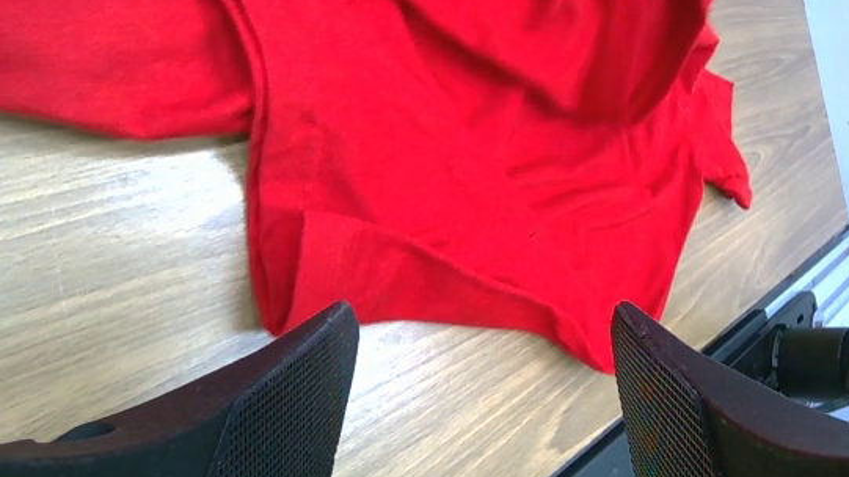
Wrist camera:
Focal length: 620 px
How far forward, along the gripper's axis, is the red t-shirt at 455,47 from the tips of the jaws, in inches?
About 7.2 inches, forward only.
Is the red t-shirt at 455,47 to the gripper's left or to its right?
Left, that's it.
